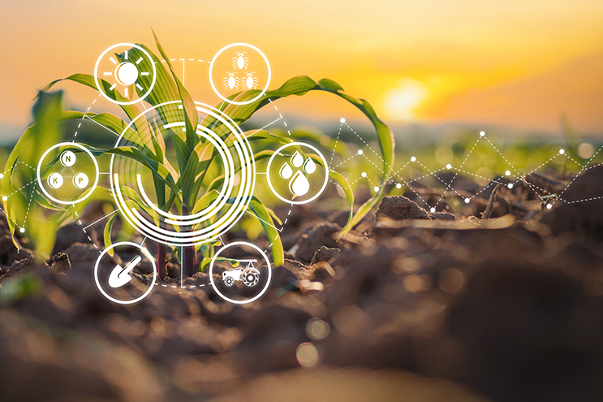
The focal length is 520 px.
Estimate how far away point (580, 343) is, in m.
0.337
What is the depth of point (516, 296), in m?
0.363
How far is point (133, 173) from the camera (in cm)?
81.2
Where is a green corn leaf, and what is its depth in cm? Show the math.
Location: (335, 89)
Opposite edges: (241, 92), (394, 161)
Apparent size = √((394 − 241)² + (161 − 92)²) = 168 px
Real size ≈ 21.3 cm
Distance from the camera = focal length × real size / apparent size = 520 × 21.3 / 168 = 65.9 cm
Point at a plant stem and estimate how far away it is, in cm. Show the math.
Location: (188, 255)
Opposite edges: (184, 205), (190, 276)
Apparent size = √((190 − 184)² + (276 − 205)²) = 71 px
Real size ≈ 9.7 cm
Distance from the camera = focal length × real size / apparent size = 520 × 9.7 / 71 = 71.0 cm
